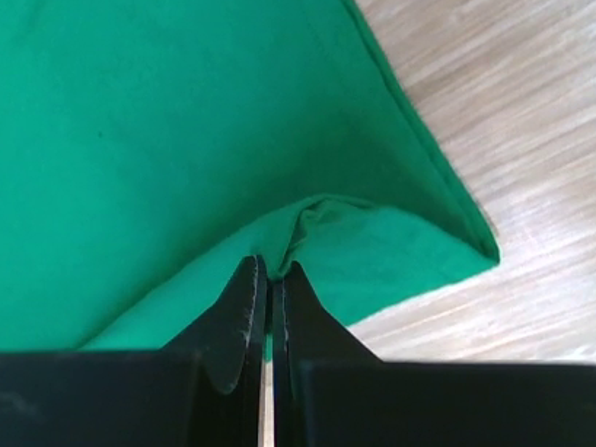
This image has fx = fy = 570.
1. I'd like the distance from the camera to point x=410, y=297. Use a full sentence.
From where the picture was taken, point x=410, y=297 is about 23.6 cm away.
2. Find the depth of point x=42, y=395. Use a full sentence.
From the viewpoint of this photo, point x=42, y=395 is 3.4 cm away.
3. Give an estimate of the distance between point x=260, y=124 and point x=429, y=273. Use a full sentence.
The direct distance between point x=260, y=124 and point x=429, y=273 works out to 8.9 cm.
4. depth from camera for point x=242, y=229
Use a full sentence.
The depth of point x=242, y=229 is 25.2 cm.
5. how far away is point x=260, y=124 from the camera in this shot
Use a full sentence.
Point x=260, y=124 has a depth from the camera of 22.9 cm.
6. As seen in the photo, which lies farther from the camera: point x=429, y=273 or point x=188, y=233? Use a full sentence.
As for point x=429, y=273 and point x=188, y=233, the farther away is point x=188, y=233.
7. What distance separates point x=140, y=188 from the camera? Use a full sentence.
Looking through the camera, point x=140, y=188 is about 26.0 cm away.
